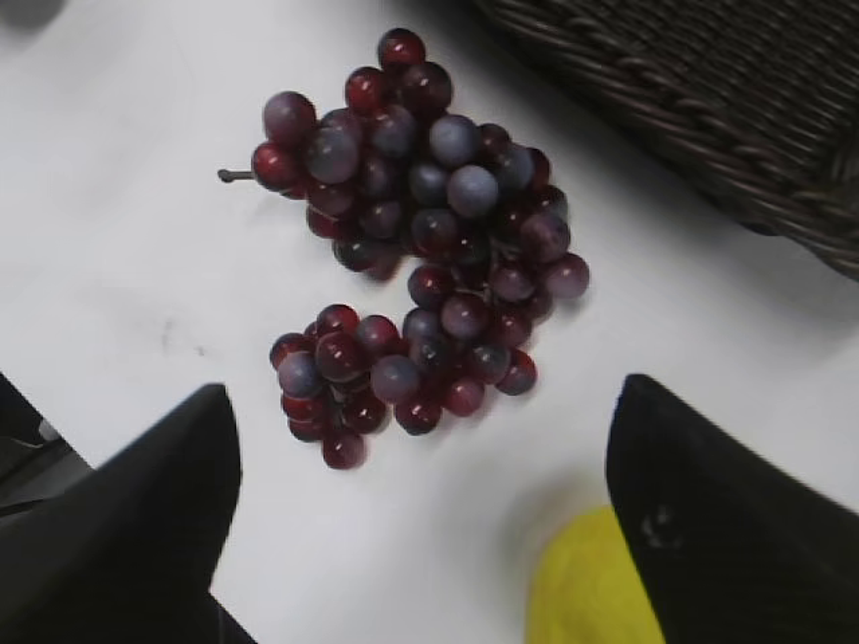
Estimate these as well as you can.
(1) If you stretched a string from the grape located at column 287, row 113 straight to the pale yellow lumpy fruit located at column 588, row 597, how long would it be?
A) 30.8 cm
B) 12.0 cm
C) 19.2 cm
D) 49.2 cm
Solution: C) 19.2 cm
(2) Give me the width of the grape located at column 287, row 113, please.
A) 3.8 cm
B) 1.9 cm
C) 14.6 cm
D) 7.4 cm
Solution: B) 1.9 cm
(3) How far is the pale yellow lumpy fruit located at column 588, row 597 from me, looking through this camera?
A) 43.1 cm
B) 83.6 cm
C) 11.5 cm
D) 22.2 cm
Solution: D) 22.2 cm
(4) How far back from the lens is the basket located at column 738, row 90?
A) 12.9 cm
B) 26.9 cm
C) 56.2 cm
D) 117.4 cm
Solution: B) 26.9 cm
